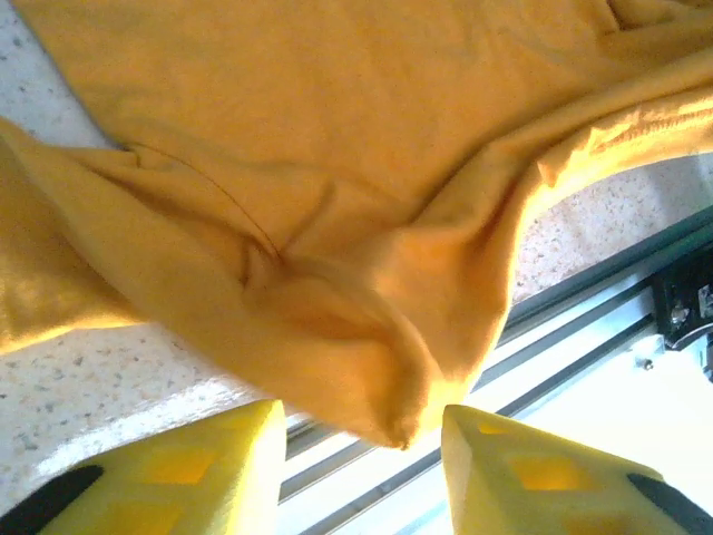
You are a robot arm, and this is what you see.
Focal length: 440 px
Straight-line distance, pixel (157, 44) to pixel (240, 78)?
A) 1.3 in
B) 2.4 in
A
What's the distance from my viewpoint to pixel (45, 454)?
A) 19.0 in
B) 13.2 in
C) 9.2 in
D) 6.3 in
D
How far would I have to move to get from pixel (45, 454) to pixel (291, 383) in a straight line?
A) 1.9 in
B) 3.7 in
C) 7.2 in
B
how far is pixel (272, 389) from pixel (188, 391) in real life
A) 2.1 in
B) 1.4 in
B
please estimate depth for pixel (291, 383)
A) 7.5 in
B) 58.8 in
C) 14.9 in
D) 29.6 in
A
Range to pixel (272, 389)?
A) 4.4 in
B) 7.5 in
B
